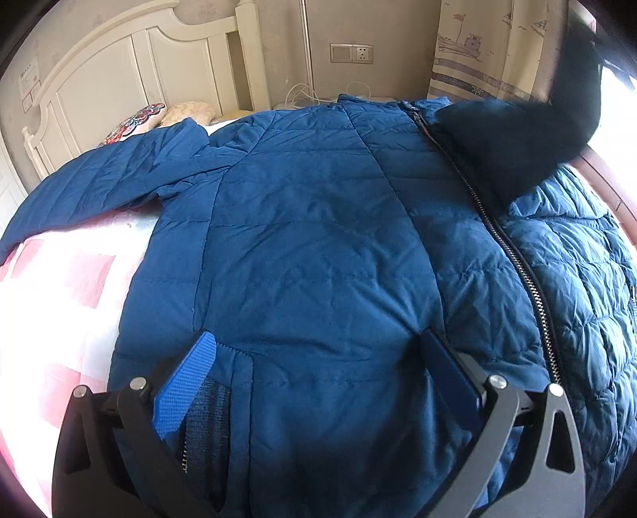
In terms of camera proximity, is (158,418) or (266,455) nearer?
(158,418)

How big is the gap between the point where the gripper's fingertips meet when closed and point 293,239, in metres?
0.054

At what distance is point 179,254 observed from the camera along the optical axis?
0.483ft

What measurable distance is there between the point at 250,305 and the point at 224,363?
3.3 centimetres

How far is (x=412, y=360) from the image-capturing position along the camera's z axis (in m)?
0.101

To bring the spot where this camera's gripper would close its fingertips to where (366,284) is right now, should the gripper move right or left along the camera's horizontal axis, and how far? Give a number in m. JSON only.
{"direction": "right", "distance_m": 0.025}

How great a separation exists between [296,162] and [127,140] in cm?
25.9

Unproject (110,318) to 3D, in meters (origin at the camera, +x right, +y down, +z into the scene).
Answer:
(-0.163, 0.045, 0.140)

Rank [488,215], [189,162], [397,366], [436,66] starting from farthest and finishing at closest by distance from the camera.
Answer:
[436,66] > [189,162] > [488,215] > [397,366]

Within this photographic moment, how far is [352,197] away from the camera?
0.577 ft

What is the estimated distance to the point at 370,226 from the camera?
153mm

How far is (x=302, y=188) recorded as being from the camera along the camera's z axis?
187 mm

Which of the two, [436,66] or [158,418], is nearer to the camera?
[158,418]

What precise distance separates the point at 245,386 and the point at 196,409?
0.093 feet

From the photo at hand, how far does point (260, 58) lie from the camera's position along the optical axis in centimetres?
68.7

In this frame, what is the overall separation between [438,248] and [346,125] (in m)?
0.202

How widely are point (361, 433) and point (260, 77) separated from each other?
3.493 feet

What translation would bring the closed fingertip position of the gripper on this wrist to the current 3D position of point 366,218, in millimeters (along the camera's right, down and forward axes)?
(33, -63, 28)

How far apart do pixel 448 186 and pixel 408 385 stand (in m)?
0.163

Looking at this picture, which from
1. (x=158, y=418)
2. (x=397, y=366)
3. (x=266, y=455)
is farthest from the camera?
(x=397, y=366)

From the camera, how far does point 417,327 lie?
109 millimetres

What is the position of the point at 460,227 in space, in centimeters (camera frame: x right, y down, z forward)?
(9.9, -2.4, 14.9)

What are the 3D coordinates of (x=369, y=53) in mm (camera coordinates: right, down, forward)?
(215, -861, 730)

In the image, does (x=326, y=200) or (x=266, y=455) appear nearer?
(x=266, y=455)

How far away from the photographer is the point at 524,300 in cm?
10.5

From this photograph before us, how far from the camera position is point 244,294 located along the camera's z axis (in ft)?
0.419

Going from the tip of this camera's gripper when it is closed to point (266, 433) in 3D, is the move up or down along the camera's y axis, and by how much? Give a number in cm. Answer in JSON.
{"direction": "down", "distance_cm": 3.7}
